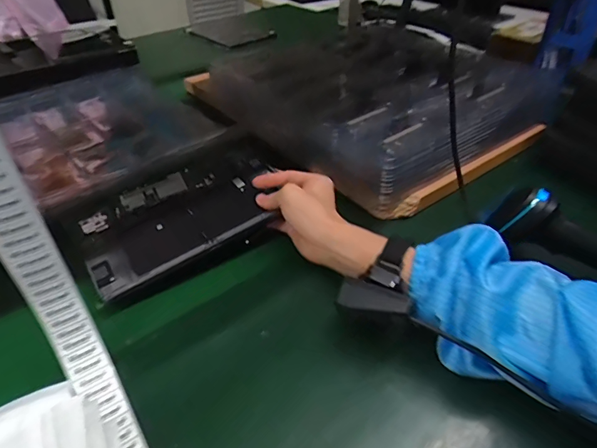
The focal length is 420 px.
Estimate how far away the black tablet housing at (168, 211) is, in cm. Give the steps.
Endpoints: (77, 252), (273, 159)
Physical span ≈ 27.2 cm
Span in the image = √((273 − 77)² + (252 − 159)²) = 217 px
Distance = focal length × physical span / span in the image = 420 × 27.2 / 217 = 52.6 cm
